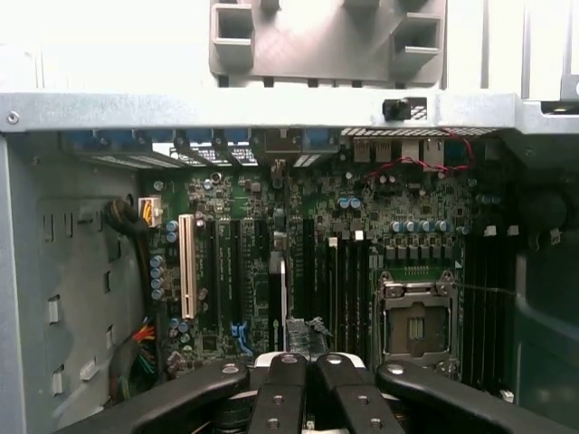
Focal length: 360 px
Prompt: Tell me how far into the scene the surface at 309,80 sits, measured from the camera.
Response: I'd estimate 31.8 cm.

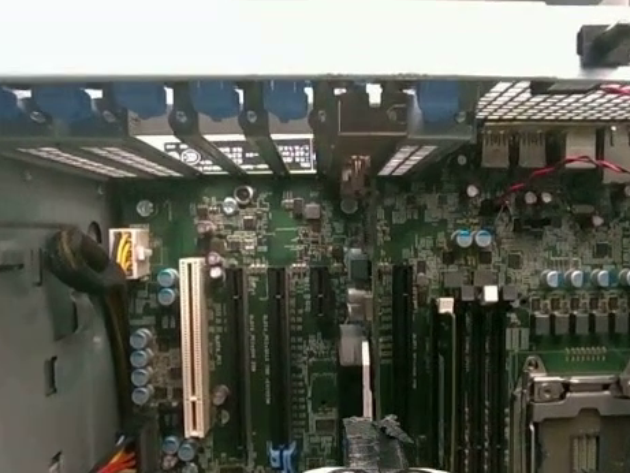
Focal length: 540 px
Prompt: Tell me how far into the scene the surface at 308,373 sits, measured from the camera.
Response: I'd estimate 26.8 cm.

